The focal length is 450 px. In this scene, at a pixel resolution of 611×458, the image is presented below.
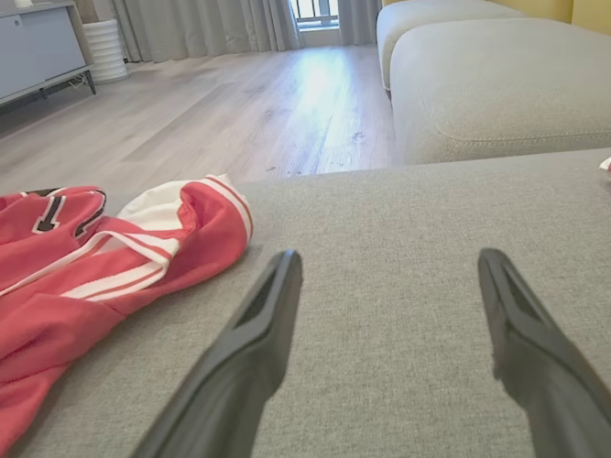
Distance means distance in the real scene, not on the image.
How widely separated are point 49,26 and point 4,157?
3.059 feet

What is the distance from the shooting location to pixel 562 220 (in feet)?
0.885

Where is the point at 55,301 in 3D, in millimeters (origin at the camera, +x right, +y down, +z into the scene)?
(-117, 35, 234)

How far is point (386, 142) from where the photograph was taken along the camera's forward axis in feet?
5.239

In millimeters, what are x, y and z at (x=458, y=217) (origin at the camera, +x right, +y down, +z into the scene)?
(106, -8, 299)

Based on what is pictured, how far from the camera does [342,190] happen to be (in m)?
0.381

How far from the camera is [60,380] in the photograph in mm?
240

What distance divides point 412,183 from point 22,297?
268 millimetres

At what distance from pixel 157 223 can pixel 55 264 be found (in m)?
0.085

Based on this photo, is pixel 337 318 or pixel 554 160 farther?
pixel 554 160

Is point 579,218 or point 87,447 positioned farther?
point 579,218

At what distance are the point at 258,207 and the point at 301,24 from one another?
3645 millimetres

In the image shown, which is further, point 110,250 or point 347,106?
point 347,106

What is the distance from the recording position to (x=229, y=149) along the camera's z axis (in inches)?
67.12

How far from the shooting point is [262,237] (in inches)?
12.75

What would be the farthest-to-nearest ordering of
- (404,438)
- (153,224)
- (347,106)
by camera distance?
(347,106) > (153,224) > (404,438)

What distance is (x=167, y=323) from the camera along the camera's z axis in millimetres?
260

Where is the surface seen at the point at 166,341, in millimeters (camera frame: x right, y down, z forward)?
(-71, 58, 249)

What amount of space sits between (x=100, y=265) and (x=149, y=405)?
0.097 m

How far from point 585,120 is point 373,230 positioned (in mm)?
429

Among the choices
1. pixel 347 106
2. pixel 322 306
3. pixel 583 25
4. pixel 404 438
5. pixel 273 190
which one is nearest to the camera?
pixel 404 438

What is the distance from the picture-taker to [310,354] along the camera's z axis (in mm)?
219

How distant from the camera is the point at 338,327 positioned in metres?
0.230
